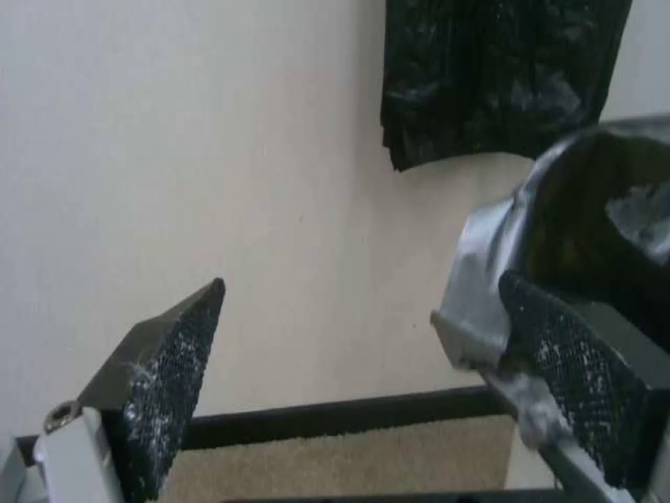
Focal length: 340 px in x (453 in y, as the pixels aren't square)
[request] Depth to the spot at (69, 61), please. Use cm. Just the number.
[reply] 40.8
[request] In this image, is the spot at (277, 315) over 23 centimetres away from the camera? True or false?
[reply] True
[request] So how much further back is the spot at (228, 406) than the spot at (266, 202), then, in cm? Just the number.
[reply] 11.0
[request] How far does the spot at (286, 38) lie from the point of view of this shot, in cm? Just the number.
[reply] 42.8
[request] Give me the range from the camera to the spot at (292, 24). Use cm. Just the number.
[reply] 42.4
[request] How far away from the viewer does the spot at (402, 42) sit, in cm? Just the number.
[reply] 37.6
